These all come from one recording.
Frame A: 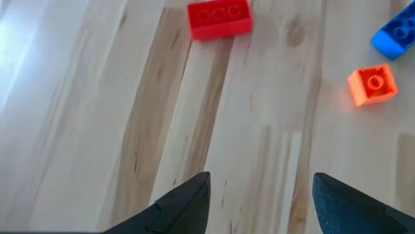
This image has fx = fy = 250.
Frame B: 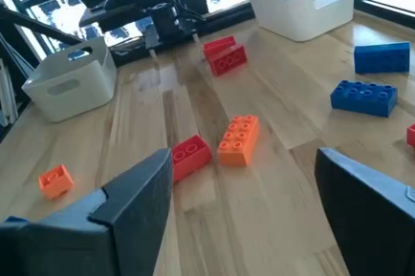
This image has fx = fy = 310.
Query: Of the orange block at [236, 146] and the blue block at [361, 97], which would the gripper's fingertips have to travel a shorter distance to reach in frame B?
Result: The orange block
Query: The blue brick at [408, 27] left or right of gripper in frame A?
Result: Right
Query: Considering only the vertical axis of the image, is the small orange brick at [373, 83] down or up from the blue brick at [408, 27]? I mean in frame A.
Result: Down
